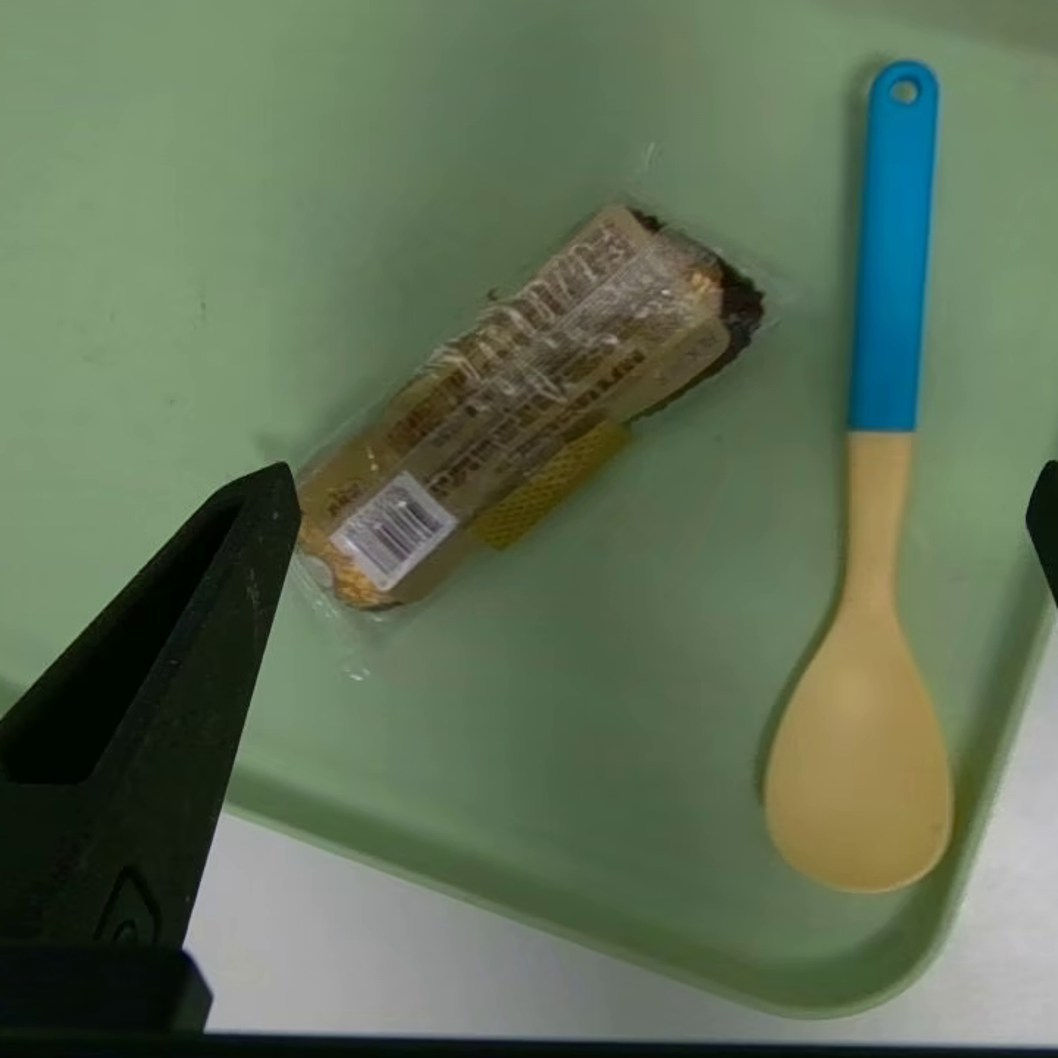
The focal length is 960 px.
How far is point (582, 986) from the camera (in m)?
0.243
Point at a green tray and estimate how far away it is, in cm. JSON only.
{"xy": [90, 232], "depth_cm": 25.7}
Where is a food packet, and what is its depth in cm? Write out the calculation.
Pixel: (632, 318)
Opposite edges: (316, 580), (707, 249)
Size in the image = sqrt((707 - 316)^2 + (580 - 249)^2) = 512 px
True size: about 11.5 cm
Distance from the camera = focal length * true size / size in the image = 960 * 11.5 / 512 = 21.6 cm
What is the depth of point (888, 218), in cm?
20.2
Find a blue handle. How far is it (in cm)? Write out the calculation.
Pixel: (900, 134)
Opposite edges: (880, 430), (906, 62)
Size in the image = sqrt((906 - 880)^2 + (430 - 62)^2) = 369 px
True size: about 7.7 cm
Distance from the camera = focal length * true size / size in the image = 960 * 7.7 / 369 = 20.0 cm
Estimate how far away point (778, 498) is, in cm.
22.7
